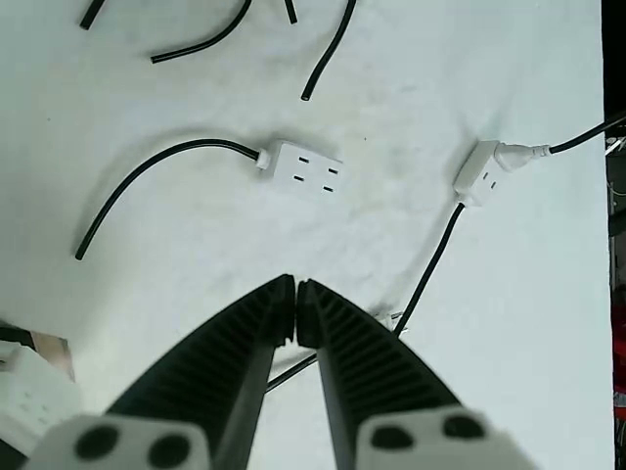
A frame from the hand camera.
Which one is closer up, the spot at pixel column 56, row 249 or the corded socket at column 305, row 169?
=> The spot at pixel column 56, row 249.
Hey, which is nearer the camera, the spot at pixel column 434, row 30 or the spot at pixel column 557, row 430?
=> The spot at pixel column 434, row 30.
Depth estimate for the spot at pixel column 235, row 117, please.
=> Around 10.5 in.
Roughly how far is the spot at pixel column 316, row 417 from the corded socket at column 305, row 169 in the actual scene?
=> Around 7.2 in.
What is the depth value of the spot at pixel column 493, row 392?
=> Around 15.2 in.
Which one's nearer, the spot at pixel column 316, row 417 or the spot at pixel column 69, row 353?
=> The spot at pixel column 69, row 353.
If you measured straight from the spot at pixel column 493, row 392 to the spot at pixel column 434, row 30 with a ruler, what would you get?
=> Around 11.8 in.
Give me the direct distance from the spot at pixel column 56, row 249 to the spot at pixel column 557, row 430.
=> Around 18.1 in.
